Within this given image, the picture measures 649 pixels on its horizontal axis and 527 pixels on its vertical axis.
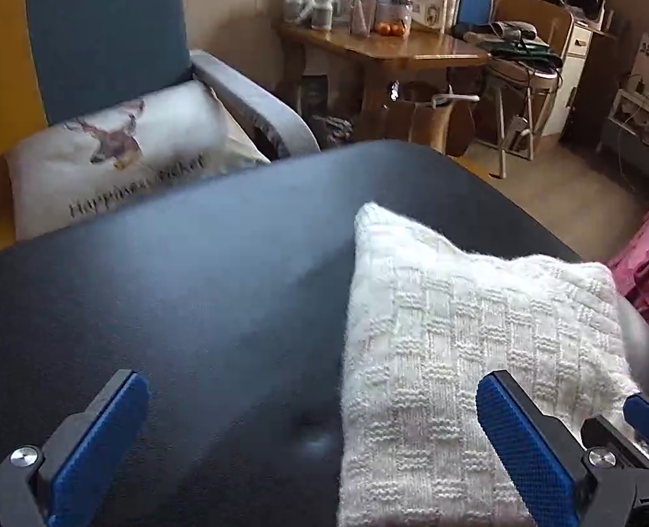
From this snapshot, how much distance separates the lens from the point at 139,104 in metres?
0.743

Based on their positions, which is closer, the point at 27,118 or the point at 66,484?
the point at 66,484

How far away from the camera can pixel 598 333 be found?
264 mm

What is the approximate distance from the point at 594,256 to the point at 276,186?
4.485 ft

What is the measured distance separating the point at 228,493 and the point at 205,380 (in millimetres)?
96

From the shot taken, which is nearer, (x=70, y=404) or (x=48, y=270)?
(x=70, y=404)

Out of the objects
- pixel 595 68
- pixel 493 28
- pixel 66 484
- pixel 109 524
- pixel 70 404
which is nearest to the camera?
pixel 66 484

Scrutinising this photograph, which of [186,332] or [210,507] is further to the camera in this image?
[186,332]

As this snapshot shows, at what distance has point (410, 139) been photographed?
3.740 feet

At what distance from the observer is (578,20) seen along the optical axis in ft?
4.419

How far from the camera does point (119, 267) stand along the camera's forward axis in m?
0.375

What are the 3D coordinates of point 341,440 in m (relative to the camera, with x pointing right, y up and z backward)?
(0.013, -0.133, -0.276)

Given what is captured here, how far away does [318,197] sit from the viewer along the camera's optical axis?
48.2 centimetres

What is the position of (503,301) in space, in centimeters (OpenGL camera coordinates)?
(13.4, -2.9, -27.5)

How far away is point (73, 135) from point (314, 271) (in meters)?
0.620

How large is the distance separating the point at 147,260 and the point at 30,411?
0.651 ft

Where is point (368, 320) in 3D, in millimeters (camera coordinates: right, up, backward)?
(31, -40, -276)

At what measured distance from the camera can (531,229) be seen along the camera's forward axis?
480 mm

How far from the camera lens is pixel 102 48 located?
0.698 meters

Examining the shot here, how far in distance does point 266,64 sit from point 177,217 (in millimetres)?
1027

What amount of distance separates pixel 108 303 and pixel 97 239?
0.102 metres

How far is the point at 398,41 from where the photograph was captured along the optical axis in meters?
1.049

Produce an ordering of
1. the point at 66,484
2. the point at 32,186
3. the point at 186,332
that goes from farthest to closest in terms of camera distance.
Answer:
the point at 32,186, the point at 186,332, the point at 66,484
